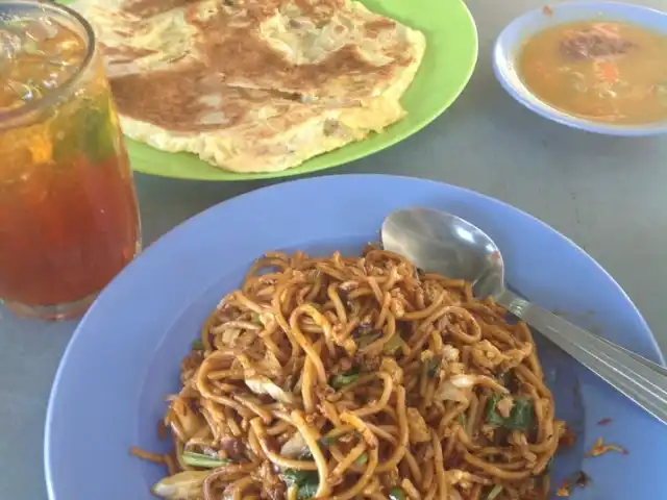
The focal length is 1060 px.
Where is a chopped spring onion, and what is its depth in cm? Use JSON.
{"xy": [202, 460], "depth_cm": 41.2}
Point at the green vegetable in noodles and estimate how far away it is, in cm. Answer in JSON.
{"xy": [515, 416], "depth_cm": 42.4}
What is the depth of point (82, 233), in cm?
45.1
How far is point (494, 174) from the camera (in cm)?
55.2
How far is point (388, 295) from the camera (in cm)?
44.4
